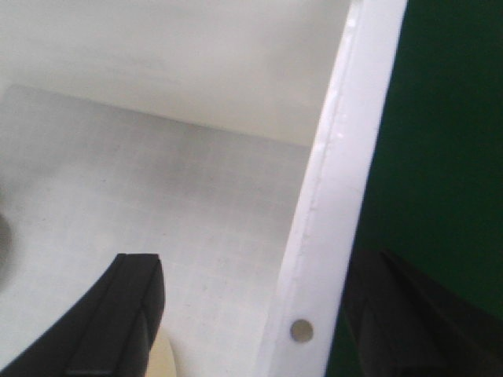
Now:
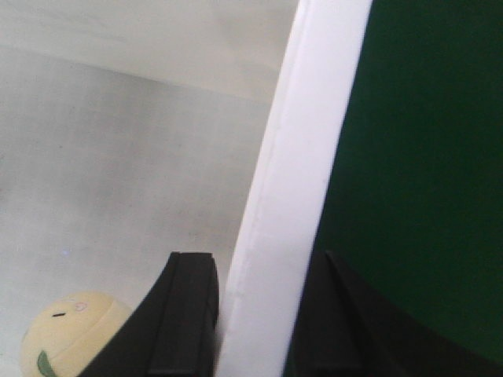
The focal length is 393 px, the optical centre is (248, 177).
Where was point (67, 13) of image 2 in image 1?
[142, 49]
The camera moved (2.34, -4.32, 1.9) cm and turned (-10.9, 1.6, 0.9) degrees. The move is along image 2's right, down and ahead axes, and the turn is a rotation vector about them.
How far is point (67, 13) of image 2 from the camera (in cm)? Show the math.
In image 1: (142, 49)
Lens distortion: small
With the camera's turn undone = (142, 49) rotated by (10.9, -1.6, -0.9) degrees = (118, -40)
Disparity in y = -40 - 13 = -53 px
Pixels from centre = -40 - 177 = -217 px
Depth = (focal length * move down - pixels from centre * move ahead) / disparity = (393 * (-4.32) - (-217) * 1.9) / (-53) = (-1697.76 - (-412.3)) / (-53) = -1285.46 / (-53) = 24.3 cm
